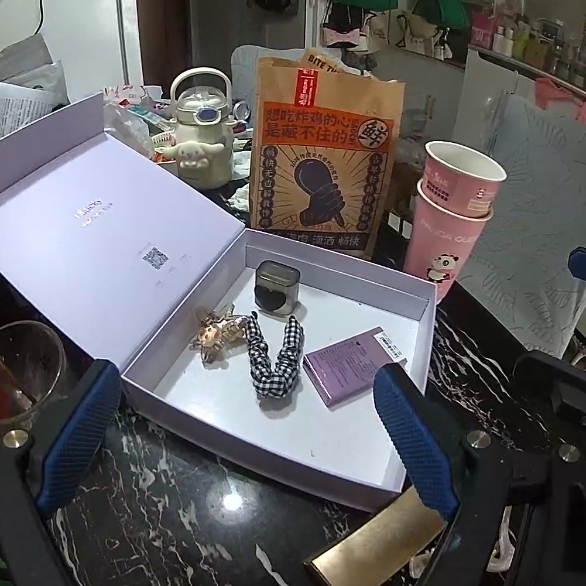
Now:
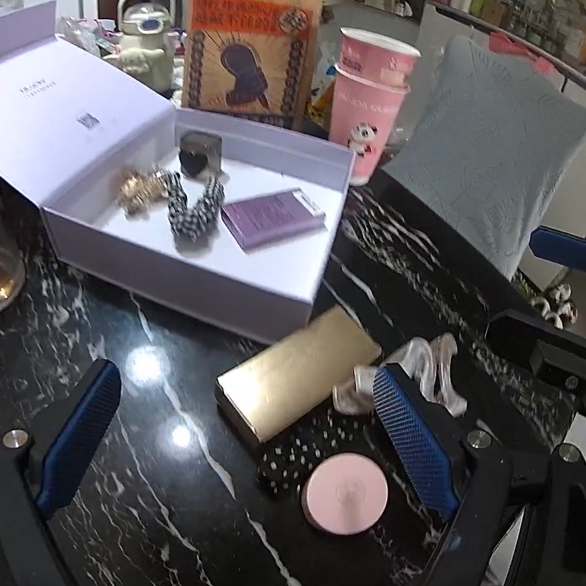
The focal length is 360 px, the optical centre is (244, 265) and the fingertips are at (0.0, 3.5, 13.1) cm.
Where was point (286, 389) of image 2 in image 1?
[370, 562]
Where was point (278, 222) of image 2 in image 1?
[361, 375]
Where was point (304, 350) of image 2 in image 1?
[388, 529]
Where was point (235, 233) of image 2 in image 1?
[319, 387]
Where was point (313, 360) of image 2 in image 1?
[395, 539]
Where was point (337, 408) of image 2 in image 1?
[412, 574]
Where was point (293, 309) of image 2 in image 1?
[381, 494]
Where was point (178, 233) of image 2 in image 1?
[263, 395]
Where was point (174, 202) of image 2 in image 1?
[256, 358]
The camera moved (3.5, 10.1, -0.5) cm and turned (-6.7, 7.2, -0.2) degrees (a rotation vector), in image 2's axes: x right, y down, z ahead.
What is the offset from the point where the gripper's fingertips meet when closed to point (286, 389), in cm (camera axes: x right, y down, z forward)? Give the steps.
Same point in image 1: (370, 562)
Lens distortion: too large to triangulate
Estimated depth ≈ 19.5 cm
Right of the camera ≈ 2.4 cm
Down from the camera ≈ 7.0 cm
From the fingertips = (right, down, depth) - fingertips = (2.4, 7.0, 19.5) - (0.0, 3.5, 13.1) = (2.4, 3.5, 6.4) cm
Between the fingers? no
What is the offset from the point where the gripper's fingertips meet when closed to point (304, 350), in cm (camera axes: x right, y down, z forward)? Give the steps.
Same point in image 1: (388, 529)
Lens distortion: too large to triangulate
Estimated depth ≈ 21.2 cm
Right of the camera ≈ 3.7 cm
Down from the camera ≈ 5.2 cm
From the fingertips = (right, down, depth) - fingertips = (3.7, 5.2, 21.2) - (0.0, 3.5, 13.1) = (3.7, 1.7, 8.1) cm
Between the fingers? no
